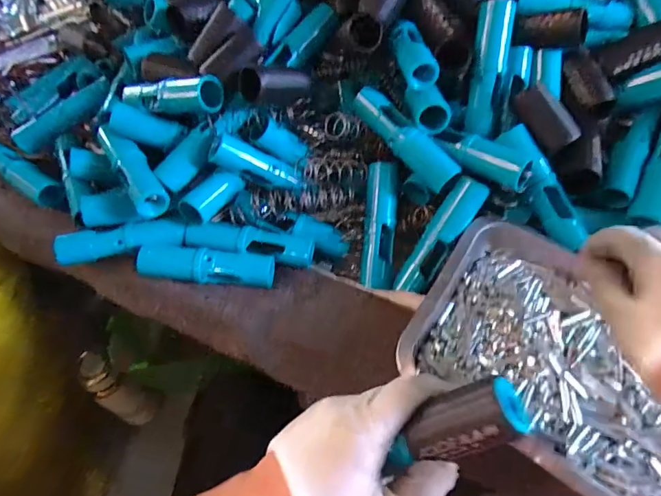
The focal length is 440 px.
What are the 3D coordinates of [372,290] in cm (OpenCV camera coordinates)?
(3.8, 3.8, 40.3)

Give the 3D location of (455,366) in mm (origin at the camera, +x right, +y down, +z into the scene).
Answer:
(99, 93, 351)

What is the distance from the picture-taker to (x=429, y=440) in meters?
0.24

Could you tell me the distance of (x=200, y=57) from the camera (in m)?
0.42

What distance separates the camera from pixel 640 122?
413mm

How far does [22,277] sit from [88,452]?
0.41 m

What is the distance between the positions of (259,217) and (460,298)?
0.641 ft

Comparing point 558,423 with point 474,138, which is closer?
point 558,423

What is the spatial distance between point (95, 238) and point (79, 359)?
1.389 ft

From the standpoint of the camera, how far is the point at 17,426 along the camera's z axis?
0.67m

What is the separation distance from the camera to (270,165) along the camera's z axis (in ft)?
1.38

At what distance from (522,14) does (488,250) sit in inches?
9.38

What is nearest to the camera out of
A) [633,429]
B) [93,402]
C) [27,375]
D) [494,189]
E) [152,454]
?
[633,429]

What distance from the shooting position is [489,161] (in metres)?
0.40

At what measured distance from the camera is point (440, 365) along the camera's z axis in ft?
1.15

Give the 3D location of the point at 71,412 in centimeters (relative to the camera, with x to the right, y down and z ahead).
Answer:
(-43.9, 27.8, 75.0)

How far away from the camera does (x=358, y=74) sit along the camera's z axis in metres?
0.42

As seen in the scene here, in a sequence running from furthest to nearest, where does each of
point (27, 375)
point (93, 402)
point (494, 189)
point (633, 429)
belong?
point (93, 402), point (27, 375), point (494, 189), point (633, 429)

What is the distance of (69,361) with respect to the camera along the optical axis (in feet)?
2.33

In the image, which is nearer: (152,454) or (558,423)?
(558,423)

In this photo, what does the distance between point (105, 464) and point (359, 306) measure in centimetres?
72.0

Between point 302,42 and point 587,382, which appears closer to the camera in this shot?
point 587,382
